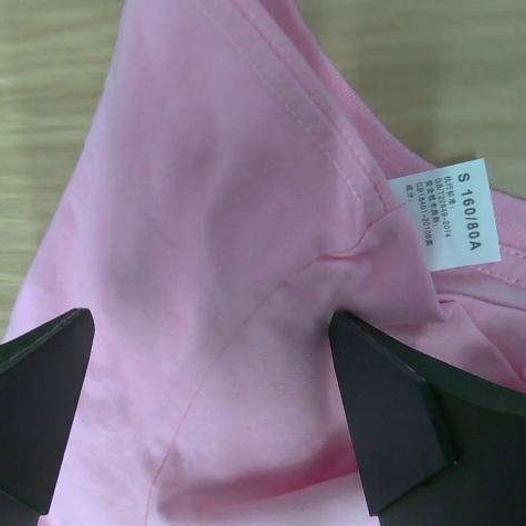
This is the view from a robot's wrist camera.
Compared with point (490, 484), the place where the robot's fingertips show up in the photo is higher.
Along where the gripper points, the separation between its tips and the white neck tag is 1.2 centimetres.
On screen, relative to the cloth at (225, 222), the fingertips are lower.
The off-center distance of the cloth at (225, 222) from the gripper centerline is 0.6 centimetres right.
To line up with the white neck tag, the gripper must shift right.
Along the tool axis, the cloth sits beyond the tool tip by 2.4 centimetres.
